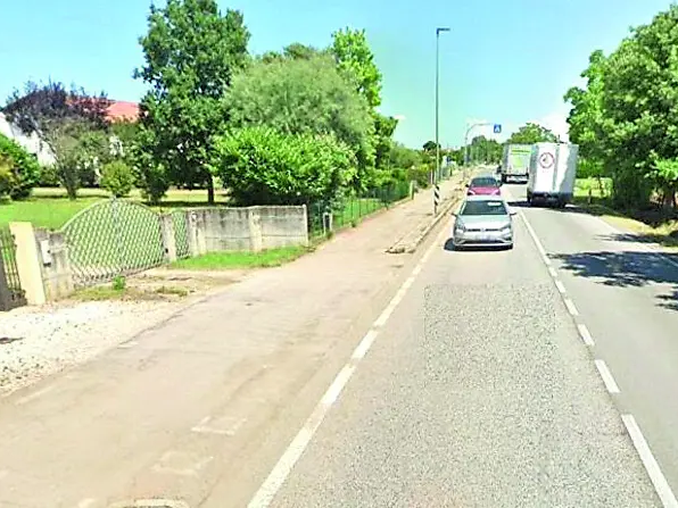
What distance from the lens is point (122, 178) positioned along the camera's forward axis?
111 ft

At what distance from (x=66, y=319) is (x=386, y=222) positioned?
55.2 ft

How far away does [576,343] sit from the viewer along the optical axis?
7229 mm

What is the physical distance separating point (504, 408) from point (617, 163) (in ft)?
80.1

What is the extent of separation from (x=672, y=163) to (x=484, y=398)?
2087cm

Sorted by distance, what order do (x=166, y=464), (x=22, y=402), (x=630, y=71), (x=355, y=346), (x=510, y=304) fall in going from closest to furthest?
(x=166, y=464), (x=22, y=402), (x=355, y=346), (x=510, y=304), (x=630, y=71)

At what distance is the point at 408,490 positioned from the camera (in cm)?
385

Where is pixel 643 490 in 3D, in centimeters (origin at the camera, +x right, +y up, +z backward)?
(221, -173, -388)

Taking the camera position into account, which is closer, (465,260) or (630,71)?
(465,260)

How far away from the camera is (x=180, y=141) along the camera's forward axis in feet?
107

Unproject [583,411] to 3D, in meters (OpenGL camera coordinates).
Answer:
(2.37, -1.54, -5.14)

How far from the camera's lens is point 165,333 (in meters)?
8.04

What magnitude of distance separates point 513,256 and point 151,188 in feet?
87.8

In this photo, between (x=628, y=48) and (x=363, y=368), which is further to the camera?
(x=628, y=48)

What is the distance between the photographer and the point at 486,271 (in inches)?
493

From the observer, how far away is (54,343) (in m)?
7.58

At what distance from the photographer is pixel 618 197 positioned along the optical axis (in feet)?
103

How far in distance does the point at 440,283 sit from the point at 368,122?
16.3 meters

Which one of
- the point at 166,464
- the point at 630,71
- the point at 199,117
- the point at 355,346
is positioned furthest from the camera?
the point at 199,117

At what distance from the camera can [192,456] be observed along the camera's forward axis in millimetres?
4355

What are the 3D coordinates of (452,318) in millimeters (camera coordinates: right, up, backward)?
(1846, -1066, -8531)

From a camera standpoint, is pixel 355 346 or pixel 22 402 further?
pixel 355 346

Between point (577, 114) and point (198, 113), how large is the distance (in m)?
36.3
